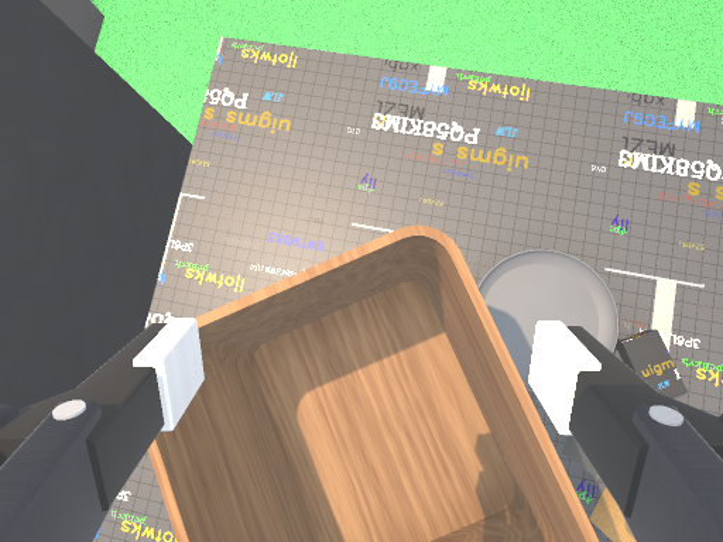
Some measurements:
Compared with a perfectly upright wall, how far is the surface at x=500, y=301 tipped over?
90 degrees.
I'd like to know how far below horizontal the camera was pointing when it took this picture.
80 degrees.
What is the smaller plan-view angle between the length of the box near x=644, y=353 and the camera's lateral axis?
69 degrees.
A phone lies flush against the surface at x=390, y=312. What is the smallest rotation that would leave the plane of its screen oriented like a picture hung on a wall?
90 degrees.
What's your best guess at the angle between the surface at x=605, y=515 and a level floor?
90 degrees.
